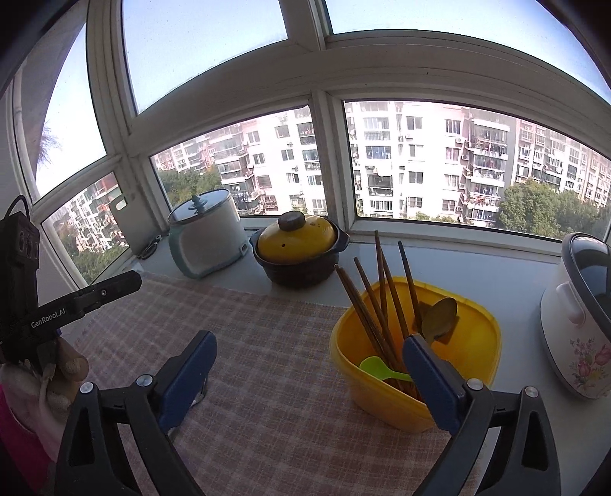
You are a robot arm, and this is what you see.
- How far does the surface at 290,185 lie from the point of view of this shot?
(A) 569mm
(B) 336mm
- (A) 569mm
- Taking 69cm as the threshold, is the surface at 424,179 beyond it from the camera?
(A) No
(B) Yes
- (A) No
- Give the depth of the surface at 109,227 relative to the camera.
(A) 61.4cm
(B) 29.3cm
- (A) 61.4cm
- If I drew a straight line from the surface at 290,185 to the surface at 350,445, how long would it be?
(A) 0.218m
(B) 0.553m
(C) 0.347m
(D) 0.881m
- (B) 0.553m
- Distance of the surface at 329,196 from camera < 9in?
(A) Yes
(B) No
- (B) No
